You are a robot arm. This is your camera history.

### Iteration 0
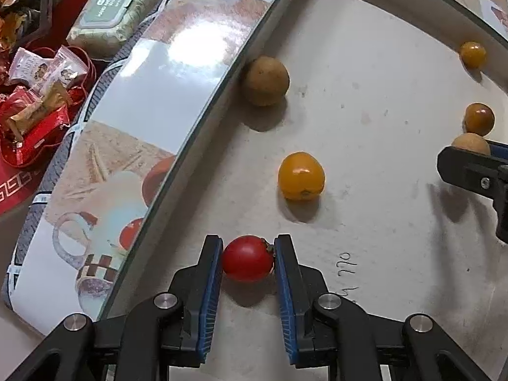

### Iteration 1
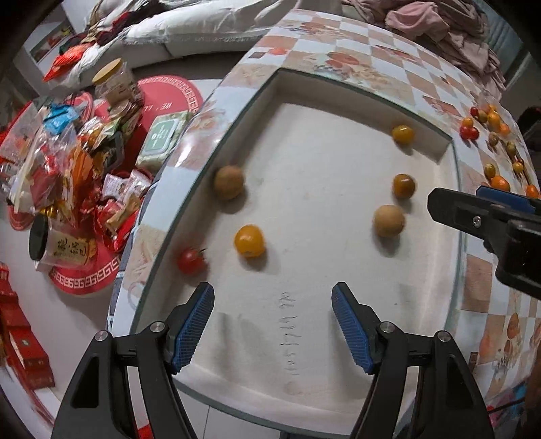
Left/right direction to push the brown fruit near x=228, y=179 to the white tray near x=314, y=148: right.
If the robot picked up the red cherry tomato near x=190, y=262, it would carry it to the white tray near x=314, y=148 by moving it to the right in the frame.
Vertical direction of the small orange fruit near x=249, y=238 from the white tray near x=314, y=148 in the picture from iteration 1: down
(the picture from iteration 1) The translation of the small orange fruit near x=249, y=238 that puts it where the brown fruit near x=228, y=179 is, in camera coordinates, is 2 centimetres left, 4 centimetres up and 1 centimetre forward.
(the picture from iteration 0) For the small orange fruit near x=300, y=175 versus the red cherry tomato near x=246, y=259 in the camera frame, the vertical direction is up.
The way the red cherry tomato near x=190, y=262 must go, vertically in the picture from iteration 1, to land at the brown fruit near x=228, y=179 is up.
